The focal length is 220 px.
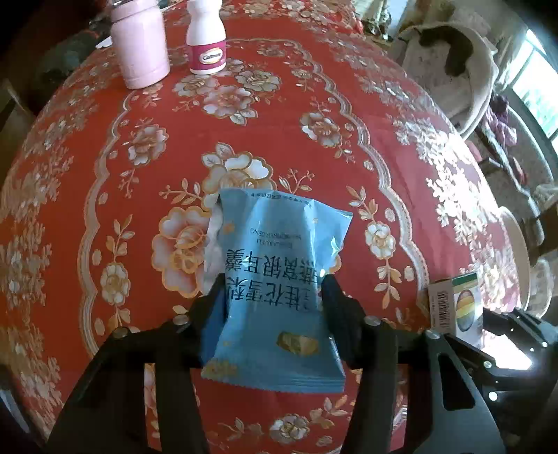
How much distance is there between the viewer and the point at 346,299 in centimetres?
9.2

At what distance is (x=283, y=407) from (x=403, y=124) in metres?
0.323

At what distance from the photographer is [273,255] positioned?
0.110 meters

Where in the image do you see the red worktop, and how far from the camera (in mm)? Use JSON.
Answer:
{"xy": [104, 182], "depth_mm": 142}

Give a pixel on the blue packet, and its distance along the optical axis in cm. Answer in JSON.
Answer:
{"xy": [279, 244], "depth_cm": 11.2}

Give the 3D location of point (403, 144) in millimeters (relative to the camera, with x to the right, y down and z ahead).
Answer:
(148, -97, 204)

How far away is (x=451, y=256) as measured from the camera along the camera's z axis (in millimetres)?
157

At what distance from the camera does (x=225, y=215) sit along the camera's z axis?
0.413ft

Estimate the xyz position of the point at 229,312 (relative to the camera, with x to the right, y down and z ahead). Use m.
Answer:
(-0.023, 0.041, 0.097)

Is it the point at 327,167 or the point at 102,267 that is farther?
the point at 327,167

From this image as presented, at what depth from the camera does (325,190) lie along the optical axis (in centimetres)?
16.3

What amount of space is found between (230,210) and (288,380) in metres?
0.098

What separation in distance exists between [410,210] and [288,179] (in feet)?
0.378

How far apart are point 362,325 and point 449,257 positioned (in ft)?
0.516

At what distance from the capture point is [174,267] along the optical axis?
12.7cm

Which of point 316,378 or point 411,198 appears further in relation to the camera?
point 411,198

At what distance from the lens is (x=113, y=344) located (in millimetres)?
55

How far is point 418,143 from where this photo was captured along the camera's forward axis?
212 mm

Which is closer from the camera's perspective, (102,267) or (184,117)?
(102,267)
